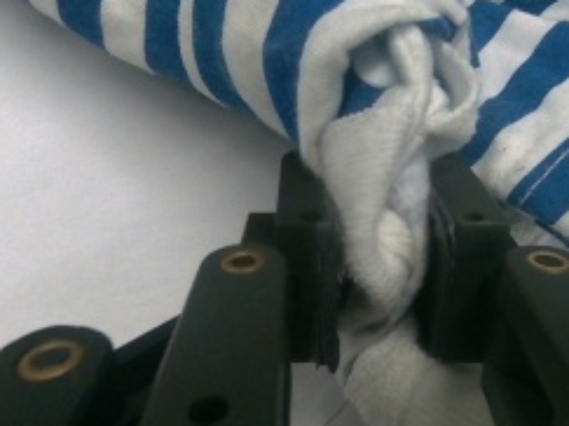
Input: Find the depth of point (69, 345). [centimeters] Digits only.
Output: 6.1
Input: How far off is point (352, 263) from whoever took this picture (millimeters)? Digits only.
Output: 76
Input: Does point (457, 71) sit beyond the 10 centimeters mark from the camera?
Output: No
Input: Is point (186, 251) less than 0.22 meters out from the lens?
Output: Yes
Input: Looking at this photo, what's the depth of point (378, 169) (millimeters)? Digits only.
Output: 74
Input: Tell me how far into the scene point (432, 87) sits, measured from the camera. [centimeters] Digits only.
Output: 7.5
